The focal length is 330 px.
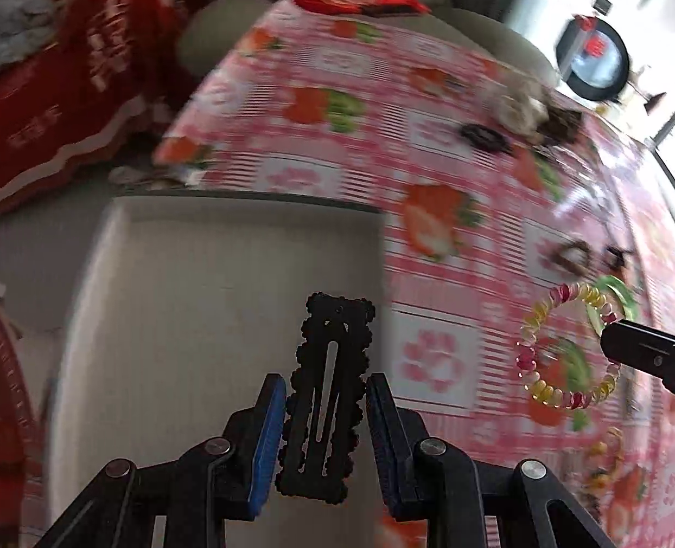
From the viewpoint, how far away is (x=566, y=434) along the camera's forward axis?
208 mm

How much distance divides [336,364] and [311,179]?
198 millimetres

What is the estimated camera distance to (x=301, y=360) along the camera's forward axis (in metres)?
0.13

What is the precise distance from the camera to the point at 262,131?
30.8cm

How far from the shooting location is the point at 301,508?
16.8 centimetres

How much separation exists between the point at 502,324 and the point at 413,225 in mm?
110

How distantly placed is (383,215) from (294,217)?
0.07m

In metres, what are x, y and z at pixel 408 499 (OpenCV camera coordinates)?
(0.016, 0.049, 0.060)

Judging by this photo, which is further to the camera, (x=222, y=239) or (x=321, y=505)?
(x=222, y=239)

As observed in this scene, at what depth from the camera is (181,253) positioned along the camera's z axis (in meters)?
0.23

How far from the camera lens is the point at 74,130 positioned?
682 millimetres

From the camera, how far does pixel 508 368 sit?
22.9 centimetres

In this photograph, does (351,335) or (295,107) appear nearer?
(351,335)

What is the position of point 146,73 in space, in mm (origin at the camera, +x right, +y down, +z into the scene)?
(-484, -530, 649)

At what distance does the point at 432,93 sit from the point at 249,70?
0.761 feet

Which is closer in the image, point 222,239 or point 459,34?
point 222,239

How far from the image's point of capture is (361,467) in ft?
0.59

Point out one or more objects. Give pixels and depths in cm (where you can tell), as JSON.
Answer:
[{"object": "bracelet", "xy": [567, 350]}, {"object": "white tray", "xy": [214, 274], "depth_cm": 22.9}, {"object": "black scalloped hair clip", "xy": [329, 404], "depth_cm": 12.0}, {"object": "red-covered sofa", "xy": [24, 90]}]
